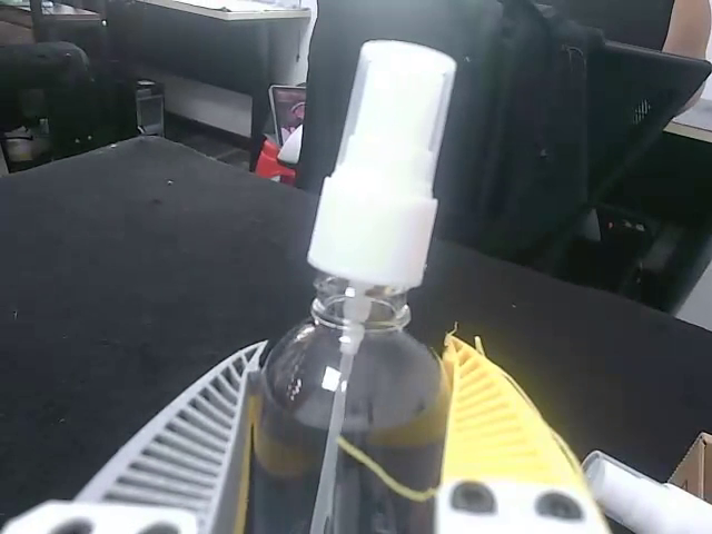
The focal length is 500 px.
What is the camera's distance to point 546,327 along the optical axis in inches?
16.28

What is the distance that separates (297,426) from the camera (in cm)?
10.0

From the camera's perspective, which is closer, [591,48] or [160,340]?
[160,340]

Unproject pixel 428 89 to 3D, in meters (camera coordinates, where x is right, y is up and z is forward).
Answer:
(0.016, 0.033, 0.097)

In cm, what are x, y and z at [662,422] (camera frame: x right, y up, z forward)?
(21.6, -10.9, 34.2)

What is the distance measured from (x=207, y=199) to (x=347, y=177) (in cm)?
43.4

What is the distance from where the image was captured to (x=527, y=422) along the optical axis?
9.3 cm

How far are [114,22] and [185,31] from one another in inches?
11.51

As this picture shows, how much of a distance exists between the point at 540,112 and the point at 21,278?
1.737 ft

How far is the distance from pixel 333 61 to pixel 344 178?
64.2 cm

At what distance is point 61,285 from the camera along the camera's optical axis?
14.45 inches

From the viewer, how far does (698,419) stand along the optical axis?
349 mm

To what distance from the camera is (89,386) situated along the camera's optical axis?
0.970ft

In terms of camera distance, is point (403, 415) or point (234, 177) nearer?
point (403, 415)

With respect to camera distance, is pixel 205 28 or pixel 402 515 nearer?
pixel 402 515

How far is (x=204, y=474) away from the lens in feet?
0.280

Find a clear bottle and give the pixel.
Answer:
(346, 413)

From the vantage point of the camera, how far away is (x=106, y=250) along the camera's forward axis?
41.0cm
